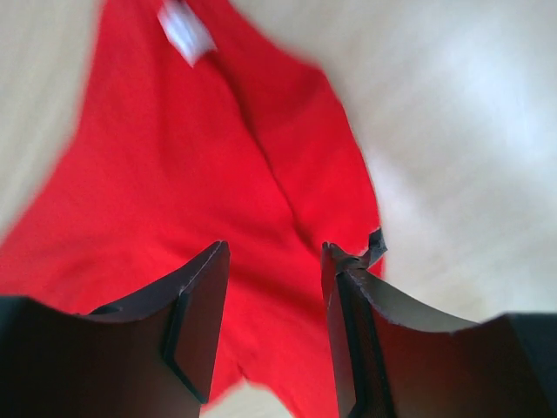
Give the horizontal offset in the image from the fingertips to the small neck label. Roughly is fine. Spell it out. six centimetres left
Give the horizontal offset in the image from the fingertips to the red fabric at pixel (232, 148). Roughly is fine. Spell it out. three centimetres left
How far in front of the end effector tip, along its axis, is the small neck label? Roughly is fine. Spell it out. fifteen centimetres
